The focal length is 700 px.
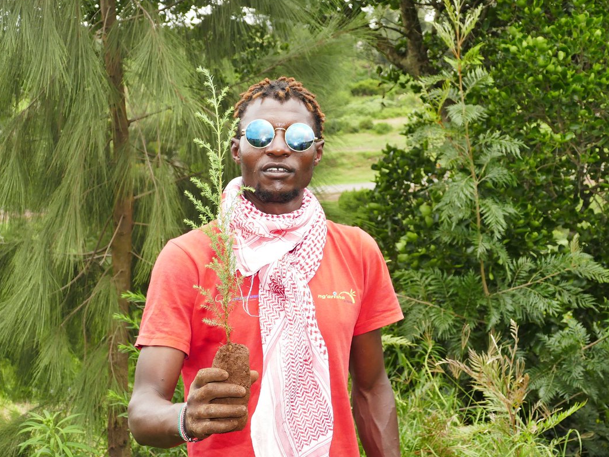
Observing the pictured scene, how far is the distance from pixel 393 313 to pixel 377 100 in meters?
16.0

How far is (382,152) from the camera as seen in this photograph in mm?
4281

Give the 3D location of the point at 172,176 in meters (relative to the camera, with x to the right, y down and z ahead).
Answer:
(-0.69, -0.27, 3.64)

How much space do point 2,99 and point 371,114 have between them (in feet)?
49.4

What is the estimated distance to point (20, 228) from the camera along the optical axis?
12.0 ft

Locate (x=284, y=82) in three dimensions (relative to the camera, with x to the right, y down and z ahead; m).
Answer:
(-0.05, -0.37, 1.78)

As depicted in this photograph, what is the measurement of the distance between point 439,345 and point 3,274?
7.67 ft

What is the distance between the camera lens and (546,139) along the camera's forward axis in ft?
11.3

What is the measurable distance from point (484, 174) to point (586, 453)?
4.92 feet

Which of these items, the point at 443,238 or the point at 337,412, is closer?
the point at 337,412

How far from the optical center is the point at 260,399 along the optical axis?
1537mm

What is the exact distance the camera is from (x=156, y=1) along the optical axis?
3595 mm

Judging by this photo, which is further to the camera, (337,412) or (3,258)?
(3,258)

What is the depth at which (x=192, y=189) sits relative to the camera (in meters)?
3.62

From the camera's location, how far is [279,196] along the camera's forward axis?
170 centimetres

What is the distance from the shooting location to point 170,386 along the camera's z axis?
4.85 ft

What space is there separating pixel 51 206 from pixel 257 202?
189 cm

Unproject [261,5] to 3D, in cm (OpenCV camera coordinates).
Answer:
(-22, -115, 361)

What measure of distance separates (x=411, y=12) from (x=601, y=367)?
2520mm

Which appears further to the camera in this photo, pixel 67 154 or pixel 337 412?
pixel 67 154

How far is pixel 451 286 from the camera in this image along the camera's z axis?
3.52 meters
